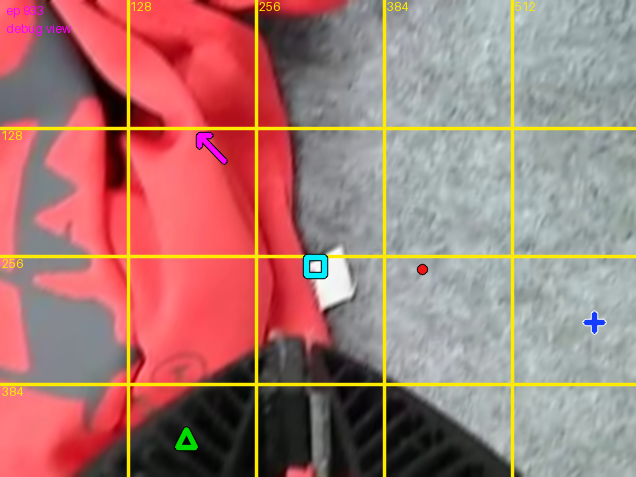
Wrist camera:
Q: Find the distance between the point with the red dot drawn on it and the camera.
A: 0.226 m
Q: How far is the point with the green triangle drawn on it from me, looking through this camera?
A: 0.108 m
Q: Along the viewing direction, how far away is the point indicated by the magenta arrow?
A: 0.174 m
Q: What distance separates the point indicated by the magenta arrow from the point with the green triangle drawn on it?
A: 0.080 m
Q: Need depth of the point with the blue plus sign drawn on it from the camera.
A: 0.229 m
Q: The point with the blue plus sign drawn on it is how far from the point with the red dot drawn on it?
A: 0.047 m
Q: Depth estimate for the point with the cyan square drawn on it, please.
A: 0.220 m
